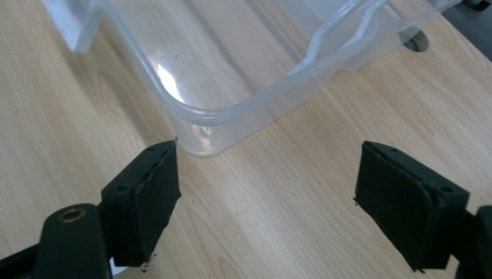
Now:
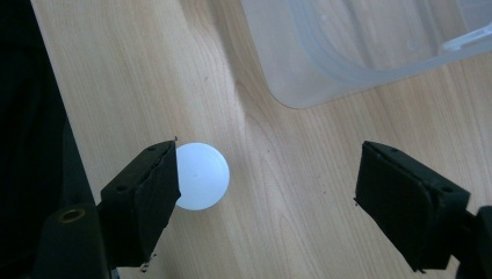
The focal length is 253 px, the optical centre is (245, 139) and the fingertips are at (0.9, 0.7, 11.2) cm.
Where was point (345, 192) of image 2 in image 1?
[275, 218]
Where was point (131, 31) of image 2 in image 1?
[44, 130]
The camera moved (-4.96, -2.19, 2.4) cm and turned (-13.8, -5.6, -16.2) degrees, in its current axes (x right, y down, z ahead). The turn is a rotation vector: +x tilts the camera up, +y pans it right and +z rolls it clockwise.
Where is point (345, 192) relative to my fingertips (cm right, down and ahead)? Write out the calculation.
Match in image 1: (275, 218)
Lens distortion: small
Without the rotation = (275, 218) rotated by (13.8, 5.6, 16.2) degrees = (284, 164)
Parallax in x = 284 − 345 = -61 px
Pixels from centre = 284 − 245 = 39 px
Depth = (focal length × move right − pixels from centre × move ahead) / parallax = (253 × (-4.96) − 39 × 2.4) / (-61) = (-1254.88 − 93.6) / (-61) = -1348.48 / (-61) = 22.1 cm
Right of the camera = (x − centre x) × depth / focal length = (345 − 245) × 22.1 / 253 = 8.7 cm
Down from the camera = (y − centre y) × depth / focal length = (192 − 139) × 22.1 / 253 = 4.6 cm
Offset = (right, down, depth) − fingertips = (8.7, 4.6, 22.1) − (0.9, 0.7, 11.2) = (7.8, 3.9, 10.9) cm
Between the fingers? no
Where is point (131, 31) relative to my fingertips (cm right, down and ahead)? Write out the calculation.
Match in image 1: (44, 130)
Lens distortion: small
Without the rotation = (44, 130) rotated by (13.8, 5.6, 16.2) degrees = (89, 18)
Parallax in x = 89 − 131 = -42 px
Pixels from centre = 89 − 245 = -156 px
Depth = (focal length × move right − pixels from centre × move ahead) / parallax = (253 × (-4.96) − (-156) × 2.4) / (-42) = (-1254.88 − (-374.4)) / (-42) = -880.48 / (-42) = 21.0 cm
Right of the camera = (x − centre x) × depth / focal length = (131 − 245) × 21.0 / 253 = -9.5 cm
Down from the camera = (y − centre y) × depth / focal length = (31 − 139) × 21.0 / 253 = -9.0 cm
Offset = (right, down, depth) − fingertips = (-9.5, -9.0, 21.0) − (0.9, 0.7, 11.2) = (-10.4, -9.7, 9.8) cm
Between the fingers? no
